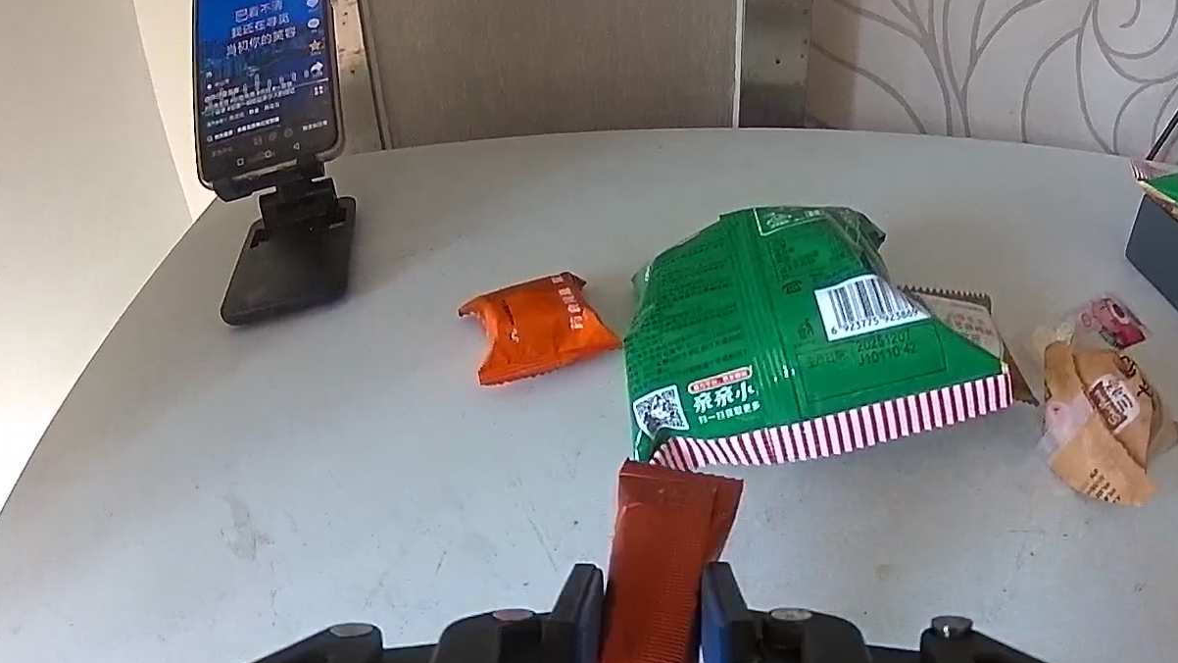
To stop the tan snack pack from being pushed sideways into the orange packet near (x=537, y=326), which side of the tan snack pack should a stopper go on, right or left, as the camera sees it?
left

Which direction, right or left, in the image should the tan snack pack be carried to place it onto the orange packet near (x=537, y=326)?
left

Seen through the back of a slide of this image, which side holds the black stand near (x=290, y=258), left or right?
right

